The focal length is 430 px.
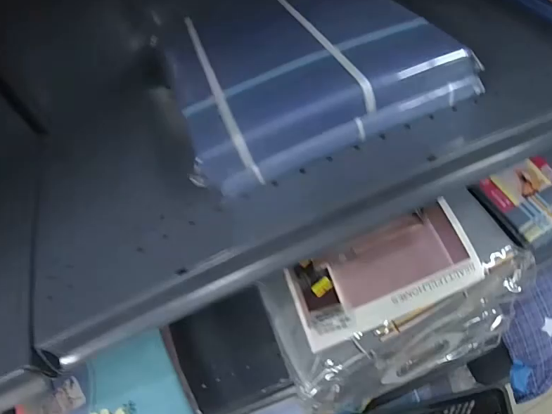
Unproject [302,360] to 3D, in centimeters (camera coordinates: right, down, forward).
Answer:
(3.0, 17.3, 46.5)

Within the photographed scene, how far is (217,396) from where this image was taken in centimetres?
58.9

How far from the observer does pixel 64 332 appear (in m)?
0.320

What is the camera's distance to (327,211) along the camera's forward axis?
0.330m

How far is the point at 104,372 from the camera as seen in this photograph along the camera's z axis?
1.809 feet

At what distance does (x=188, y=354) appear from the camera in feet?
2.163

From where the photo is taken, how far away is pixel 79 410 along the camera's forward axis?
20.40 inches

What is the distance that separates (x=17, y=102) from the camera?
48.5 cm

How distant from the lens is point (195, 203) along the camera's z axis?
1.221 ft

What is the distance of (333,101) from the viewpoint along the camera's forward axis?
31.9 centimetres
